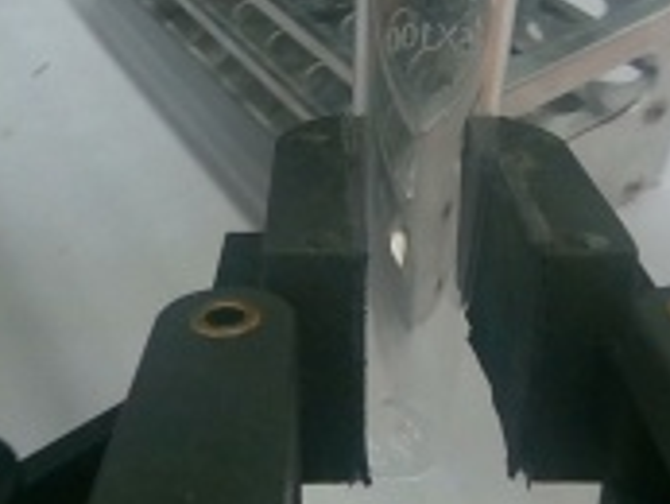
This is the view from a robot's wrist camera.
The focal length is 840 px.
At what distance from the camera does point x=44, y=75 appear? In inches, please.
13.3 inches

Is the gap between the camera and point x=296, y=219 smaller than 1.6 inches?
Nope

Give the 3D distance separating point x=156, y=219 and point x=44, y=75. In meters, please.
0.103 meters

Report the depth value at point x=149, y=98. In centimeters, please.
32.4 centimeters

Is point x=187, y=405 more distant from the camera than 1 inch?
Yep

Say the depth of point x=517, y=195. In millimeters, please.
82 millimeters

